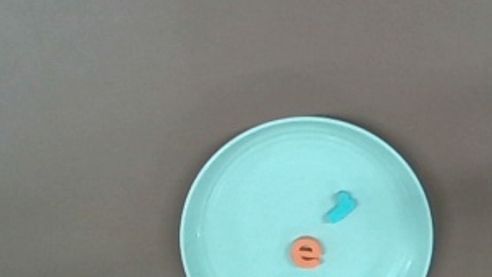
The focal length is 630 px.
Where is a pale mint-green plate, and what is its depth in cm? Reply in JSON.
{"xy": [266, 193], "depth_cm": 50.4}
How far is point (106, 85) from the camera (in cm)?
49.5
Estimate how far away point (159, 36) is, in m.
0.489
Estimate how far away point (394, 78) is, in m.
0.494
